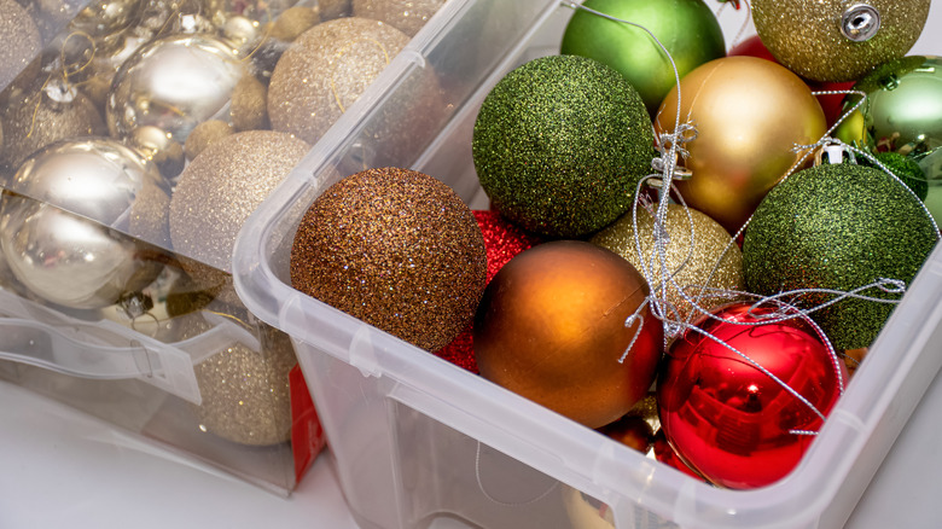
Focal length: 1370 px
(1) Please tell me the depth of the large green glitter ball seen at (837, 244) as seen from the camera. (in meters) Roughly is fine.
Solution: From the viewpoint of this photo, the large green glitter ball seen at (837, 244) is 0.45 meters away.
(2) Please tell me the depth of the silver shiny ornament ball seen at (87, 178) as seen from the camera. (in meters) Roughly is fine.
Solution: From the viewpoint of this photo, the silver shiny ornament ball seen at (87, 178) is 0.48 meters away.
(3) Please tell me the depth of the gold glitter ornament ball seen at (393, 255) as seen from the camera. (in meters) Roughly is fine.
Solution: From the viewpoint of this photo, the gold glitter ornament ball seen at (393, 255) is 0.43 meters away.
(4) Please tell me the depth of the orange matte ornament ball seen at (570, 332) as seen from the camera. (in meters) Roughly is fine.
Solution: From the viewpoint of this photo, the orange matte ornament ball seen at (570, 332) is 0.42 meters away.
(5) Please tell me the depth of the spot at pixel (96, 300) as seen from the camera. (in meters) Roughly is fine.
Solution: From the viewpoint of this photo, the spot at pixel (96, 300) is 0.48 meters away.
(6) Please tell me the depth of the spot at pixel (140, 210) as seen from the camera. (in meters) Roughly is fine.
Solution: From the viewpoint of this photo, the spot at pixel (140, 210) is 0.48 meters away.
